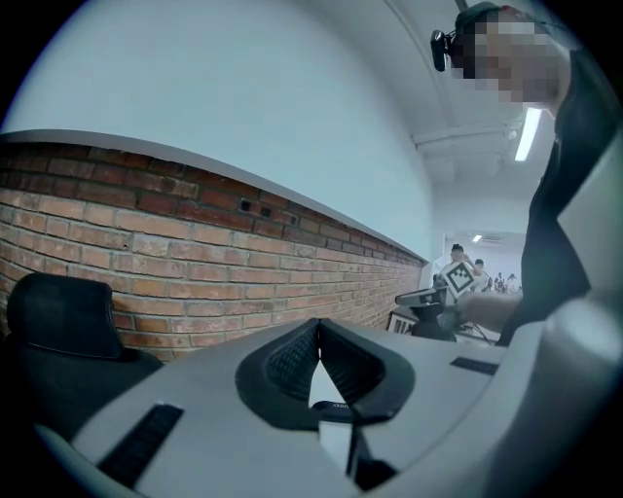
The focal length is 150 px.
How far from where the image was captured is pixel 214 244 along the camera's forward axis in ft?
1.333

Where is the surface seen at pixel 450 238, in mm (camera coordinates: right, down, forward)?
(3058, -212, 2581)

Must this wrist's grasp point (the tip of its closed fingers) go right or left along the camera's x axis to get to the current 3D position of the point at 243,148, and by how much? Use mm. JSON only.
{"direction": "left", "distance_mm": 179}

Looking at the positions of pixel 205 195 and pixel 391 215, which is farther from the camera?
pixel 391 215

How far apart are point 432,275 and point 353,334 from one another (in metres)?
3.411

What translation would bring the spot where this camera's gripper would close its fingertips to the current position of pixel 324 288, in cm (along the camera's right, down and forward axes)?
(5.1, 15.2, 62.4)

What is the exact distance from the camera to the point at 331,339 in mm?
90

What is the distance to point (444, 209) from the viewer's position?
242.6cm

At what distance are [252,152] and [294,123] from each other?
0.191m

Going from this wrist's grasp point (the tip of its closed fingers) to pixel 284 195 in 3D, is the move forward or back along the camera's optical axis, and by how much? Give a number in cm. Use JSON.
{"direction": "forward", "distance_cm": 35.3}

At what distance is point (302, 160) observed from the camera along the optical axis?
16.49 inches

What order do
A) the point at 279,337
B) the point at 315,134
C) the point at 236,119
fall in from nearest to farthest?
the point at 279,337 < the point at 236,119 < the point at 315,134

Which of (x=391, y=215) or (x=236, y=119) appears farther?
(x=391, y=215)

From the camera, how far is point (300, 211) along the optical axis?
603mm

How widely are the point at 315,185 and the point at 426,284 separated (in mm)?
3181

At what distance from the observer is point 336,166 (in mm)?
519

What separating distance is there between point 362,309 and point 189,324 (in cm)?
103.3

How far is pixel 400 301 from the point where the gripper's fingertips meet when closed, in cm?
34.3

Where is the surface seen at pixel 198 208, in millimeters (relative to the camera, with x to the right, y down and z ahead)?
(-340, -118, 364)

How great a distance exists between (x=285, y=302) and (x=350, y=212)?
1.533 feet

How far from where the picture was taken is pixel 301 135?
0.405 m

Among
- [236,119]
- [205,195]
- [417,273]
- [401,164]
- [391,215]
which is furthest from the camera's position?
[417,273]

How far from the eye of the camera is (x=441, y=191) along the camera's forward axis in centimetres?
246.6

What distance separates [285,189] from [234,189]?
178 mm

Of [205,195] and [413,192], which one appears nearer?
[205,195]

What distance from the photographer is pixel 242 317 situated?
47.3cm

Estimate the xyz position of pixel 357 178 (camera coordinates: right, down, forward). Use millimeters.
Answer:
(202, -317, 615)
